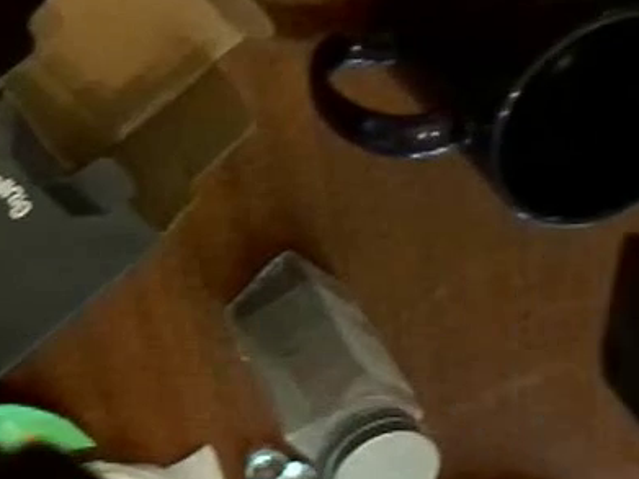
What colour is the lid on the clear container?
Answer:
White
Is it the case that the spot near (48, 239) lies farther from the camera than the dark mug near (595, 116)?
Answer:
No
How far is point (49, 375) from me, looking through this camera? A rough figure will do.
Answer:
It's roughly 517 mm from the lens.
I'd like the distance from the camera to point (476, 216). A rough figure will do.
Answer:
553 mm.
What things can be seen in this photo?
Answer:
An open cardboard box, a dark mug, a clear bottle with a lid, small shiny round objects, something green and something white, on a brown surface
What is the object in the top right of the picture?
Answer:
A dark mug
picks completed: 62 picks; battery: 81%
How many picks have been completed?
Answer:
62 picks have been completed.
